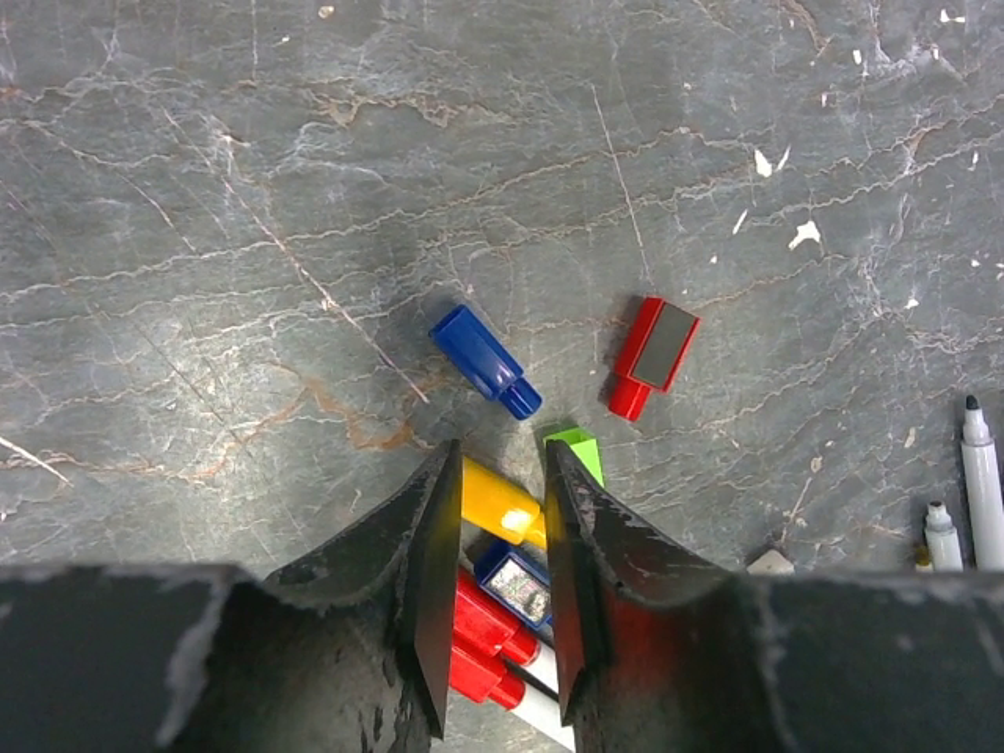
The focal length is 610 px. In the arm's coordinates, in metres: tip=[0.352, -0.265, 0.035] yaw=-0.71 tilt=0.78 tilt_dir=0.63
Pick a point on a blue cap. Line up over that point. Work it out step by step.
Blue cap: pixel (461, 336)
Going straight down, the gripper lands at: (486, 436)
Error right in the image ≈ -0.008 m
Error up in the image ≈ 0.028 m
Image right, in the arm's axes = (cos(yaw), sin(yaw)) = (cos(-0.71), sin(-0.71)) = (0.758, -0.652)
Image up, in the arm's axes = (-sin(yaw), cos(yaw)) = (0.652, 0.758)
Move = error right × image right + error up × image up = -0.008 × (0.758, -0.652) + 0.028 × (0.652, 0.758) = (0.012, 0.026) m
New position = tip + move = (0.352, -0.265) + (0.012, 0.026) = (0.364, -0.239) m
Distance to move = √(0.012² + 0.026²) = 0.029 m
Lined up before moving (within 0.02 m)? 0.029 ≥ 0.02, so no
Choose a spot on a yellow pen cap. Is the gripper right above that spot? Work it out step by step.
Yellow pen cap: pixel (496, 505)
Going straight down, the gripper lands at: (486, 436)
Error right in the image ≈ 0.001 m
Error up in the image ≈ -0.016 m
Image right, in the arm's axes = (cos(yaw), sin(yaw)) = (cos(-0.71), sin(-0.71)) = (0.758, -0.652)
Image up, in the arm's axes = (-sin(yaw), cos(yaw)) = (0.652, 0.758)
Move = error right × image right + error up × image up = 0.001 × (0.758, -0.652) + (-0.016) × (0.652, 0.758) = (-0.010, -0.013) m
New position = tip + move = (0.352, -0.265) + (-0.010, -0.013) = (0.342, -0.278) m
Distance to move = √((-0.010)² + (-0.013)²) = 0.016 m
Lined up (within 0.02 m)? 0.016 < 0.02, so yes
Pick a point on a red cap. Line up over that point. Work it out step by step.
Red cap: pixel (482, 620)
Going straight down, the gripper lands at: (486, 436)
Error right in the image ≈ -0.003 m
Error up in the image ≈ -0.049 m
Image right, in the arm's axes = (cos(yaw), sin(yaw)) = (cos(-0.71), sin(-0.71)) = (0.758, -0.652)
Image up, in the arm's axes = (-sin(yaw), cos(yaw)) = (0.652, 0.758)
Move = error right × image right + error up × image up = -0.003 × (0.758, -0.652) + (-0.049) × (0.652, 0.758) = (-0.034, -0.035) m
New position = tip + move = (0.352, -0.265) + (-0.034, -0.035) = (0.318, -0.300) m
Distance to move = √((-0.034)² + (-0.035)²) = 0.049 m
Lined up before moving (within 0.02 m)? 0.049 ≥ 0.02, so no
